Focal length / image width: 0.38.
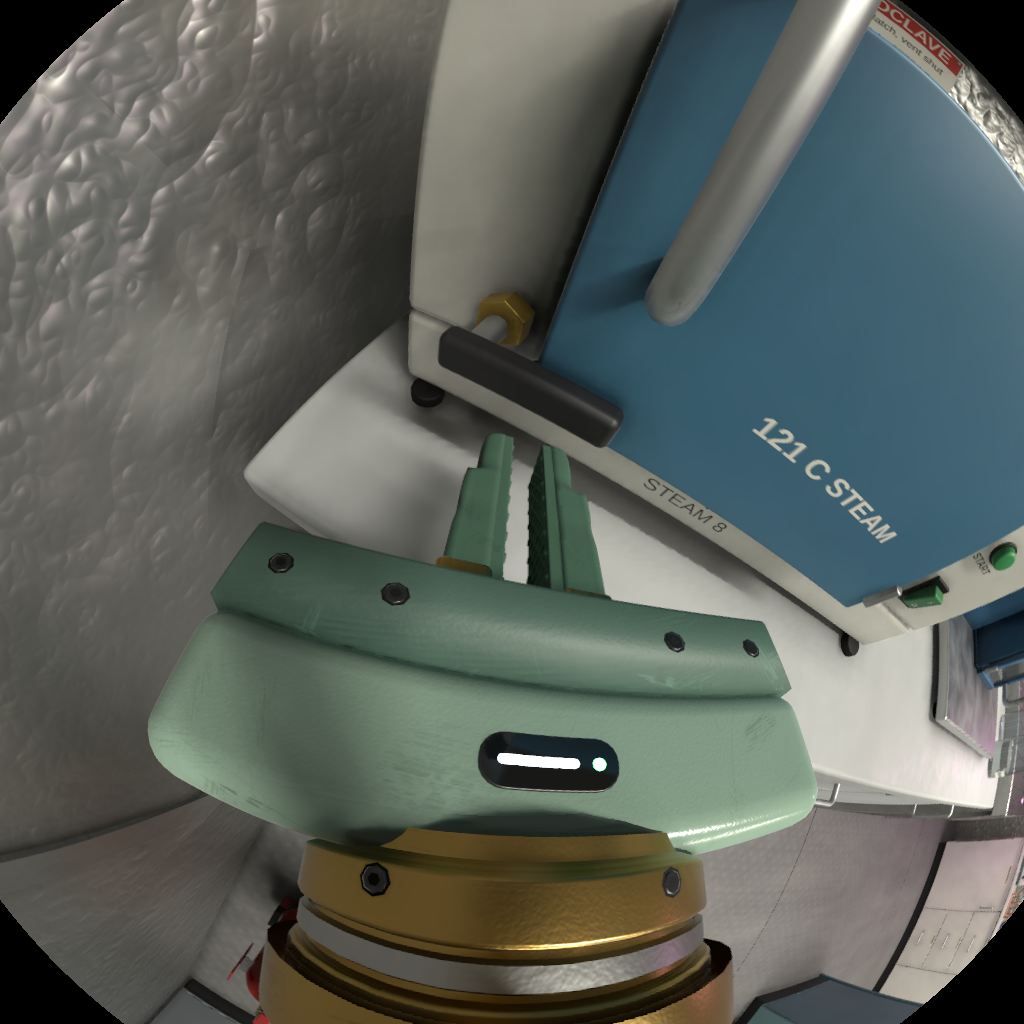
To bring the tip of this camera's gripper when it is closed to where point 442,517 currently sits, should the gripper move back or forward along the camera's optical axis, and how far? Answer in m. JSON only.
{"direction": "forward", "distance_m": 0.053}

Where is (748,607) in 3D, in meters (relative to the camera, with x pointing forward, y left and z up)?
(0.220, -0.158, -0.064)

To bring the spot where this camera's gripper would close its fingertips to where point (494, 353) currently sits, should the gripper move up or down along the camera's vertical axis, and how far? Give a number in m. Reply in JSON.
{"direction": "up", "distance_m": 0.038}

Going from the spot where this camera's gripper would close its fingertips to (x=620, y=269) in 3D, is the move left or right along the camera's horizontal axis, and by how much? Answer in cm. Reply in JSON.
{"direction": "right", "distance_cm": 2.9}

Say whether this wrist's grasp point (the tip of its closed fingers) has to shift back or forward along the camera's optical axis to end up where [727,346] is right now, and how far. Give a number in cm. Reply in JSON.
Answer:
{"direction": "back", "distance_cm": 5.2}

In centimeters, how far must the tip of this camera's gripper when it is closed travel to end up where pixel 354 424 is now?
12.3

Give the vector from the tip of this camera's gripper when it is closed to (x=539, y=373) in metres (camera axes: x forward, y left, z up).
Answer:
(-0.018, -0.006, 0.030)

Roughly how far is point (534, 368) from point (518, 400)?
14 mm

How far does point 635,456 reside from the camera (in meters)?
0.157

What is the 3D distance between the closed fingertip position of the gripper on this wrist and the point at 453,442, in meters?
0.086

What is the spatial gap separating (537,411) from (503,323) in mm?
43

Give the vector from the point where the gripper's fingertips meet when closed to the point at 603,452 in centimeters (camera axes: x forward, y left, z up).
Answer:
(5.7, -4.7, 1.3)

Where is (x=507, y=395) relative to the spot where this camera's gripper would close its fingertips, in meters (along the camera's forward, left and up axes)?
(-0.008, 0.005, 0.025)

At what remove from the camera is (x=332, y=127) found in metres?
0.121

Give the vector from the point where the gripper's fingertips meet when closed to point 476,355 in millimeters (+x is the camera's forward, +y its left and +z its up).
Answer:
(-17, 17, 38)

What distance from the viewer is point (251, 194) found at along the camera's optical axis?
0.116m

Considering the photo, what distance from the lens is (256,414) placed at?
0.737 feet

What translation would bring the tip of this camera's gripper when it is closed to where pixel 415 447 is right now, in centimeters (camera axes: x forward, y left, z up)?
(6.8, 6.0, 1.8)

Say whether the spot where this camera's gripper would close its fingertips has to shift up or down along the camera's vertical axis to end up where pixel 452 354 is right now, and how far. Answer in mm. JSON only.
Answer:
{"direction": "up", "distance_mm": 40}

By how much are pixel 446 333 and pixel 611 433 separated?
0.238 ft
